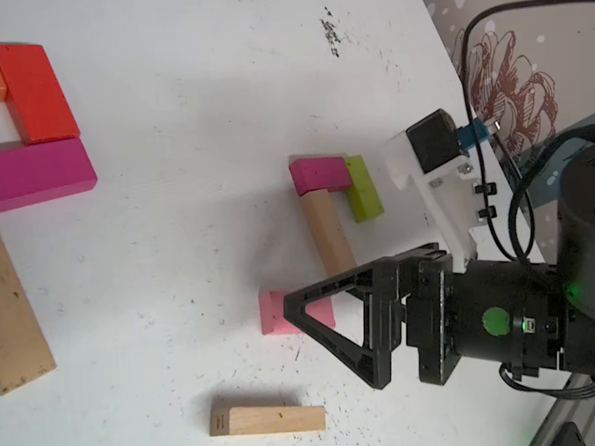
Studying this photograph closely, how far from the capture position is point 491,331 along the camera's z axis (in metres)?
0.248

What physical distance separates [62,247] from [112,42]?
0.158 metres

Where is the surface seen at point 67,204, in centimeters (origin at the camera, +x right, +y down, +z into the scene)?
(-14.1, -1.1, 27.6)

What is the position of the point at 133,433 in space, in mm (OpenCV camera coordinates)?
(-93, 112, 255)

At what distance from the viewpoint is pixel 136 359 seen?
26.9 centimetres

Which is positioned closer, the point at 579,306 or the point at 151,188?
the point at 579,306

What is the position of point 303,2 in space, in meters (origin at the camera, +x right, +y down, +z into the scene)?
(0.007, -0.237, 0.517)

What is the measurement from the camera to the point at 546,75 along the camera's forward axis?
0.669 meters

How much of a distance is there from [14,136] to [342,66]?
357 millimetres

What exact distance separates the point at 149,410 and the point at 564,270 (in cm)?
23.4

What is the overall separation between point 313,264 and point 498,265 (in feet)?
0.528

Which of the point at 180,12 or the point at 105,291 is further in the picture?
the point at 180,12

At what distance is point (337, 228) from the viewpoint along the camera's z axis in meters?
0.395

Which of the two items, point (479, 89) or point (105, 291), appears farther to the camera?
point (479, 89)

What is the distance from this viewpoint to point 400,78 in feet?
1.958

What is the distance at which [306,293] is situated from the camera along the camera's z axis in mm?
279

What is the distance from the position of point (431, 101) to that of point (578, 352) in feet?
1.511

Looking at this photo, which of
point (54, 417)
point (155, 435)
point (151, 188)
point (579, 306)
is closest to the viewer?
point (579, 306)

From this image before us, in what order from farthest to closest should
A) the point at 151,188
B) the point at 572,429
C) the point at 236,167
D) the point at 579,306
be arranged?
the point at 572,429 > the point at 236,167 > the point at 151,188 > the point at 579,306

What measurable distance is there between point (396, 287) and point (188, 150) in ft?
0.634

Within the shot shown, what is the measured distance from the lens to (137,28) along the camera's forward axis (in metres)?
0.357

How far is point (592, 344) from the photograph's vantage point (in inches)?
8.80

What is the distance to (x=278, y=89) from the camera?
43.6cm
